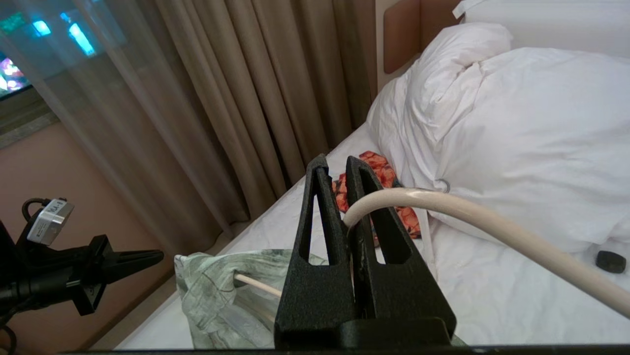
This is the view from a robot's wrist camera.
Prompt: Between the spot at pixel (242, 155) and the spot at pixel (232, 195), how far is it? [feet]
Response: 1.1 feet

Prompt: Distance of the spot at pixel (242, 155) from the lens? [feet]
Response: 5.8 feet

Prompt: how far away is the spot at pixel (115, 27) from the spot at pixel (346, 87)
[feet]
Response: 4.4 feet

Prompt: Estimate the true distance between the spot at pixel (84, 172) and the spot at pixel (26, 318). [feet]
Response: 2.3 feet

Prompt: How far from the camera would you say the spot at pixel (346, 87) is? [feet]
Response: 7.1 feet

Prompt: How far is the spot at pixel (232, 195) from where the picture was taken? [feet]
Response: 6.6 feet

